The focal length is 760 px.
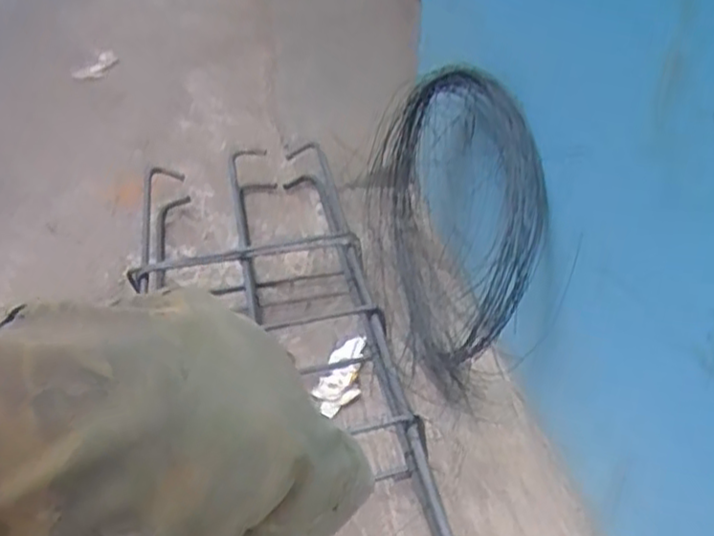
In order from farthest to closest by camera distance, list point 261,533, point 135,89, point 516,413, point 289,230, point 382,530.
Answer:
point 135,89
point 289,230
point 516,413
point 382,530
point 261,533

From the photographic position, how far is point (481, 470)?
652 mm

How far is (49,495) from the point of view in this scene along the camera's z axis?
11.23 inches

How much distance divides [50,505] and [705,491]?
41.9 cm

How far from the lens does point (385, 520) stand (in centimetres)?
62.8

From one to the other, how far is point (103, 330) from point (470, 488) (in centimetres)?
41.5

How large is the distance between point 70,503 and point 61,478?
14 mm

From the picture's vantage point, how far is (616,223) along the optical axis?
0.70 m

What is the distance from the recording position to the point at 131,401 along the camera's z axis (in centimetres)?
29.2

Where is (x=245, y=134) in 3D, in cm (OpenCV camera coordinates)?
(-16.1, -19.2, 108.9)

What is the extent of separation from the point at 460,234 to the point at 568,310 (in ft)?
0.59

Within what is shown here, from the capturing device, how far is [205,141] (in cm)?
115.1

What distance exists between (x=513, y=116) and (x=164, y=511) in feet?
1.41

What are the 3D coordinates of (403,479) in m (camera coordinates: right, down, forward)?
(0.039, 0.180, 0.644)

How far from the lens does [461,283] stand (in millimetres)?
779

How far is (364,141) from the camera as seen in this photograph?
0.84 m

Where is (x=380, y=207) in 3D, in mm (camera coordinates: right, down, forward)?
(26, -69, 854)

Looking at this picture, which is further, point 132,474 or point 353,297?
point 353,297

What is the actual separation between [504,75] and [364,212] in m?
0.29

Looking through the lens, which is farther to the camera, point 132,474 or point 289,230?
point 289,230

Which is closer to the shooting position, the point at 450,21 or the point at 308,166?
the point at 450,21

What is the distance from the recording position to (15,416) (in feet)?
0.98

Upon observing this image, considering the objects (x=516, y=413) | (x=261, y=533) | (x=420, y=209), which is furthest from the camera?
(x=420, y=209)
